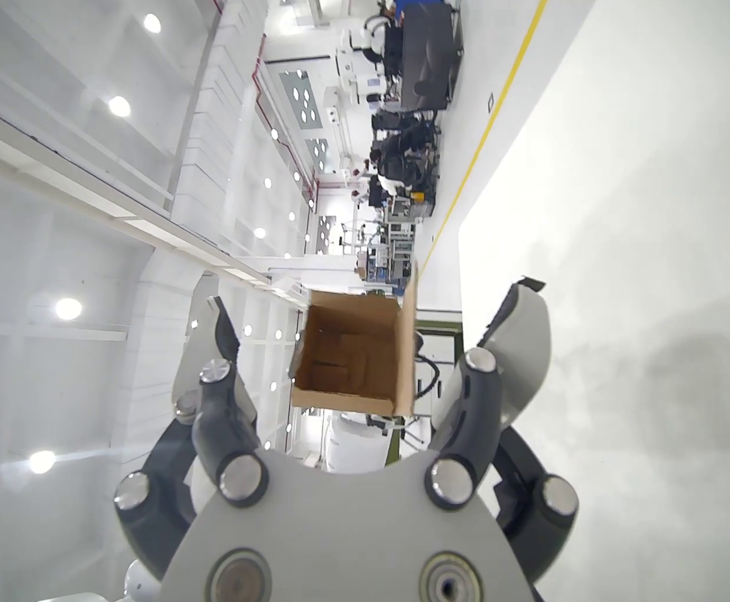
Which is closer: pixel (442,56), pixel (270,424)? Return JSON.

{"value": "pixel (442,56)"}

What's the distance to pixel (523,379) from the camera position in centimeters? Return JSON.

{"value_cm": 9}

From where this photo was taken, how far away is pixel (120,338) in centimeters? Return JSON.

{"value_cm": 346}

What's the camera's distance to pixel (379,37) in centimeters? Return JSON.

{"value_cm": 262}

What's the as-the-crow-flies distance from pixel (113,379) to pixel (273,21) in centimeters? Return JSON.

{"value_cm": 661}

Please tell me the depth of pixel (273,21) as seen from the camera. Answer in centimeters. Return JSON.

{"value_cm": 461}

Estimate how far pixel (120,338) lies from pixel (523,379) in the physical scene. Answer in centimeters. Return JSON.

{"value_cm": 470}

